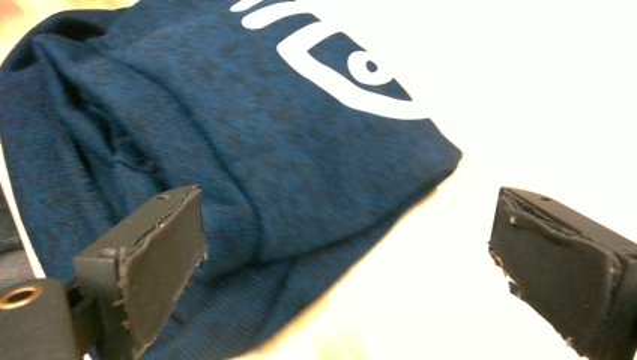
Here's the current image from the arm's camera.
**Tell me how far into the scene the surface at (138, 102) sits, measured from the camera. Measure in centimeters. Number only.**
14.8

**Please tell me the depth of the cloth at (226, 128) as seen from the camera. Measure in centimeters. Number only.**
14.1

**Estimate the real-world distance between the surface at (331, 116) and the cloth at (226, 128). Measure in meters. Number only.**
0.048

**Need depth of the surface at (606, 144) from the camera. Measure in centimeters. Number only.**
18.8

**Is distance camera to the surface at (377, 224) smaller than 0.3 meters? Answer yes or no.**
Yes.

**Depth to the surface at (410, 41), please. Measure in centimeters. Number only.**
22.4

